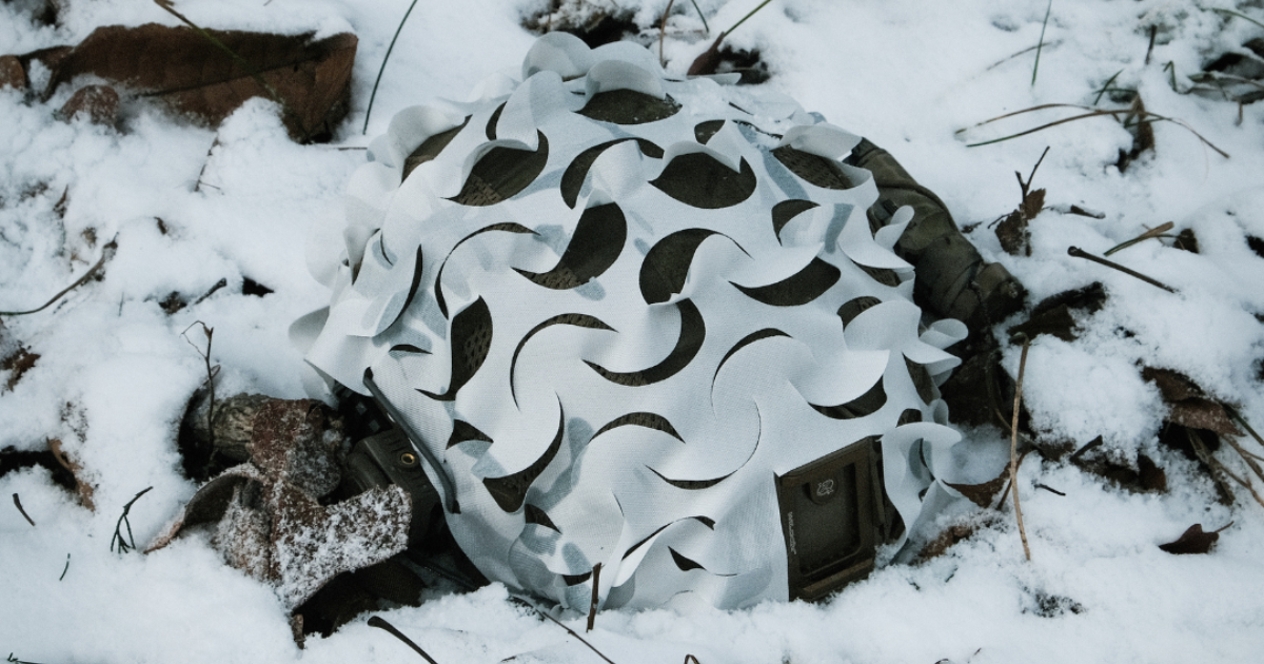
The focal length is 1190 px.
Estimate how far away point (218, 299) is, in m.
0.594
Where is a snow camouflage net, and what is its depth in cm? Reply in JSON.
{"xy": [627, 321], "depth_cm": 45.9}
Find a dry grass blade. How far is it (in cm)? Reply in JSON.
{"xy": [1082, 116], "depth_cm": 63.8}
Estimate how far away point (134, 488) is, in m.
0.518
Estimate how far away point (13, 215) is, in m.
0.616
